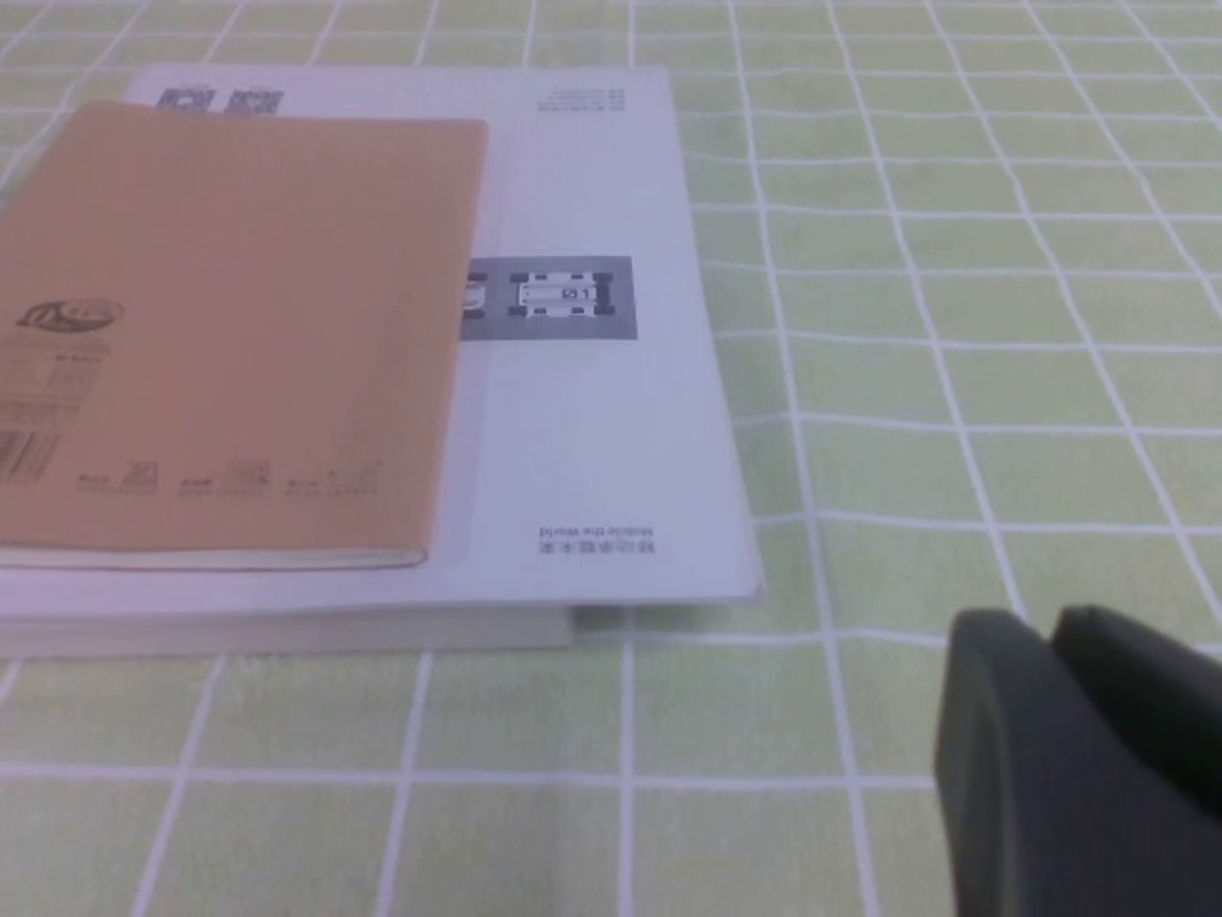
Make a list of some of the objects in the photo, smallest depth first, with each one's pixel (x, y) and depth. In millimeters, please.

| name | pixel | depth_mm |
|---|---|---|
| white cardboard box | [590, 457] | 296 |
| brown notebook | [228, 341] | 313 |

